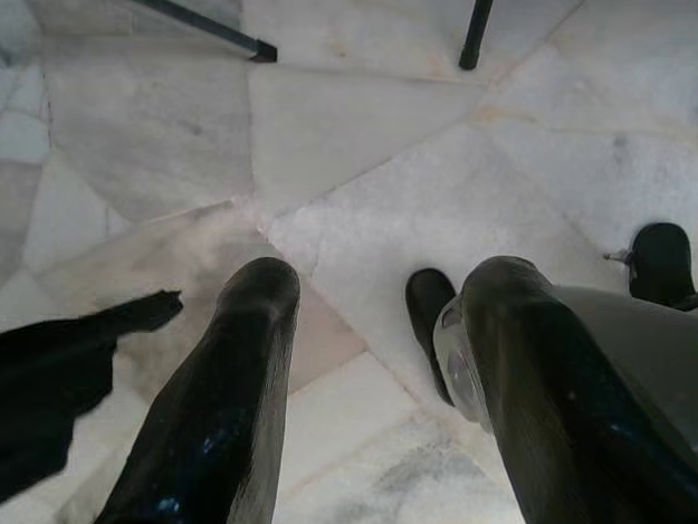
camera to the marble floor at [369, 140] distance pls 0.596 metres
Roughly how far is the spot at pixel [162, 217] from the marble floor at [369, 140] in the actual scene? 0.301 metres
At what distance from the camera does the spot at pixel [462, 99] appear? 0.591 metres
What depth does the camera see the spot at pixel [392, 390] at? 0.596 metres
